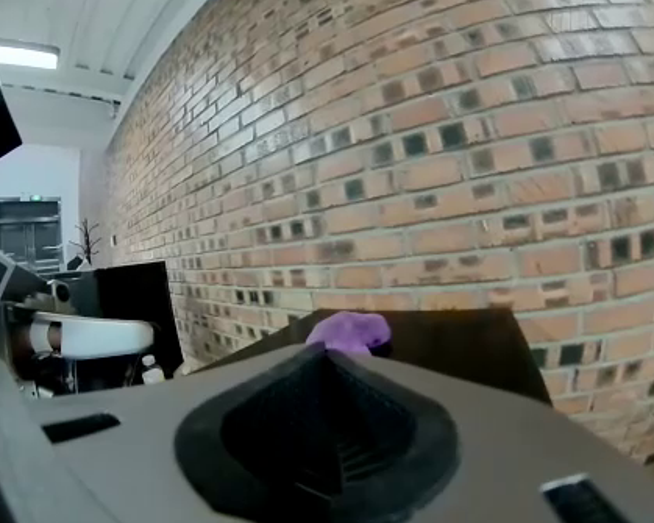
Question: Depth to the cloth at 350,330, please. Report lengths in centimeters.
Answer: 28.0 cm

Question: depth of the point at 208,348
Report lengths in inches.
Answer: 36.8 in

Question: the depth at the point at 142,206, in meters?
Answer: 1.175 m

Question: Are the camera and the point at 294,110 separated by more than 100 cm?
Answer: nope

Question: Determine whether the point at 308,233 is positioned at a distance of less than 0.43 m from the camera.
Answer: nope

